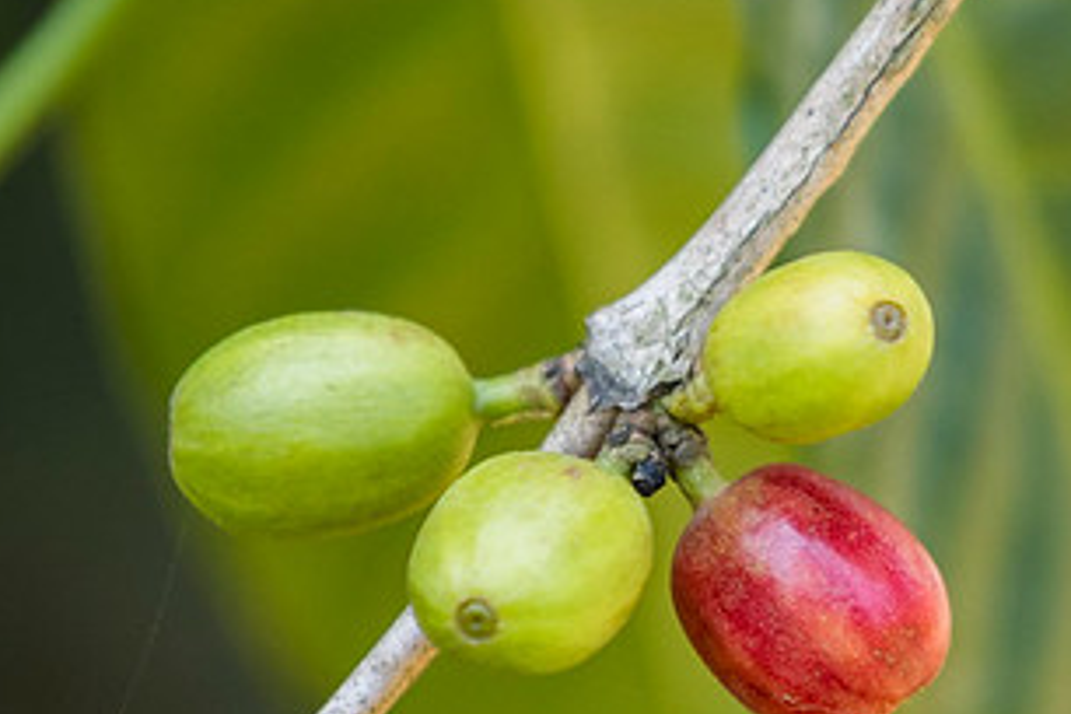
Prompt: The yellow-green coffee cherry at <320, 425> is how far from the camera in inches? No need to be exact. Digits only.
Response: 8

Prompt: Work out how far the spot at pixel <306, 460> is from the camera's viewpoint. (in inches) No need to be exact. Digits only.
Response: 8

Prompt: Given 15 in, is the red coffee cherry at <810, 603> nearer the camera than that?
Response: yes

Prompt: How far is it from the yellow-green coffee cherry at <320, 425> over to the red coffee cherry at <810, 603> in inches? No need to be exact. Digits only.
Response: 1

